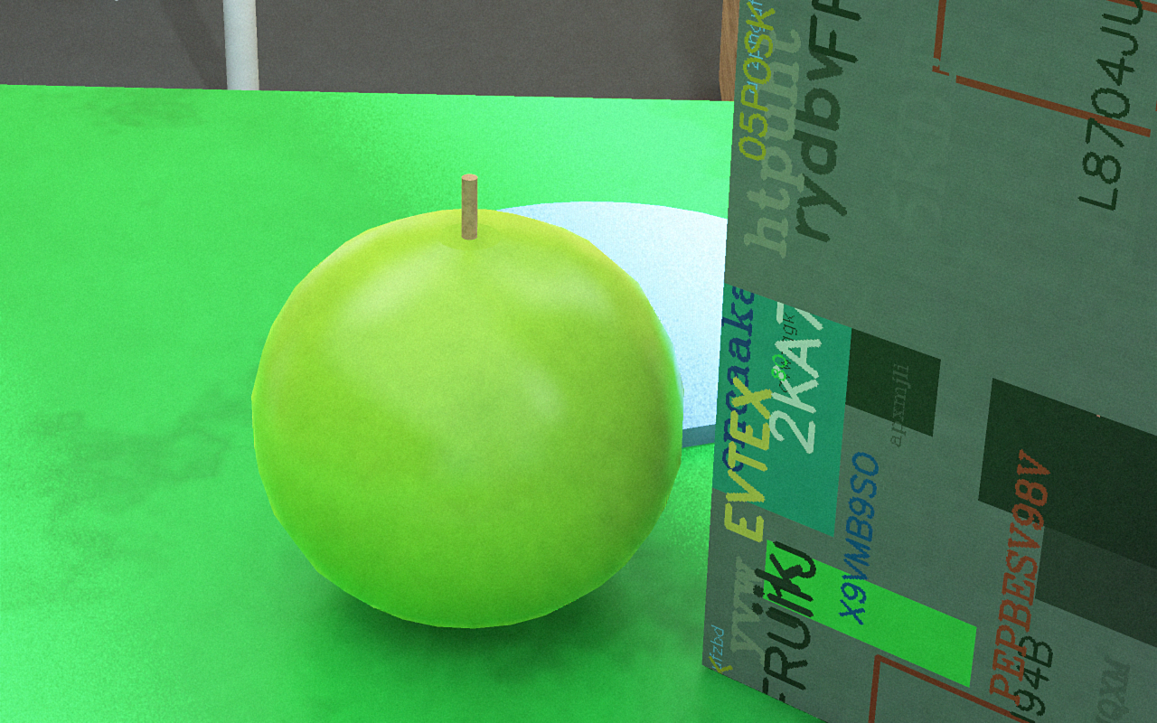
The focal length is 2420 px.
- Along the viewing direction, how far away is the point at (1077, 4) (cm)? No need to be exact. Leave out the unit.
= 30
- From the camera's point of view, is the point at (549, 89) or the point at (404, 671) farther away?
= point at (549, 89)
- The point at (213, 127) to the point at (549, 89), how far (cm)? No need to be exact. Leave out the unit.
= 170
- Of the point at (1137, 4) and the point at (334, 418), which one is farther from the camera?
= point at (334, 418)
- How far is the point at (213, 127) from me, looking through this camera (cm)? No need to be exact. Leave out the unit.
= 58
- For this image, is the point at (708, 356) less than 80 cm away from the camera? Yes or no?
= Yes
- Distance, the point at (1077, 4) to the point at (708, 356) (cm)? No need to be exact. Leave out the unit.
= 18
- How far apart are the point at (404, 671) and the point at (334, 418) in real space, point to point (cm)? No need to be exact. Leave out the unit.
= 5
